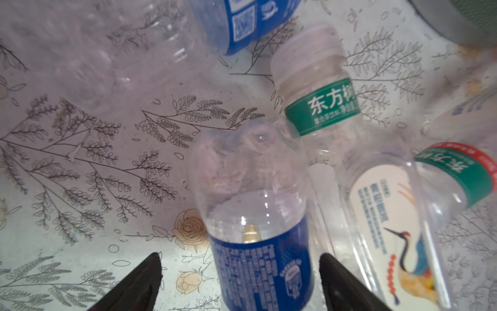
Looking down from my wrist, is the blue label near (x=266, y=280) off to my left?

No.

